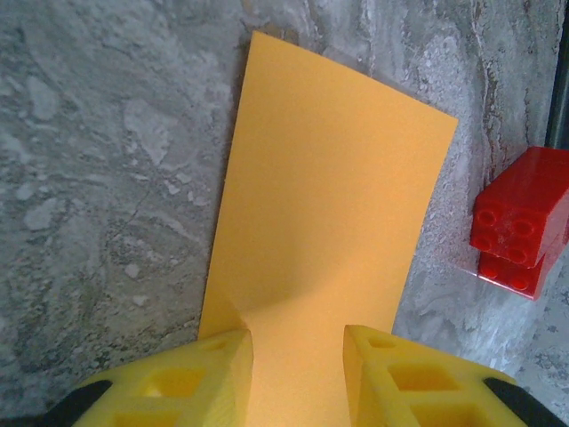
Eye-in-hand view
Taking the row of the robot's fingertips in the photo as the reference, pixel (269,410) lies below it.
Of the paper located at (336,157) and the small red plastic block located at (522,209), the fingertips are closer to the paper.
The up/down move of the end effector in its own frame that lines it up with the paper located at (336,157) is 1.8 inches up.
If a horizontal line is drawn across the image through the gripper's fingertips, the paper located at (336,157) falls above it.
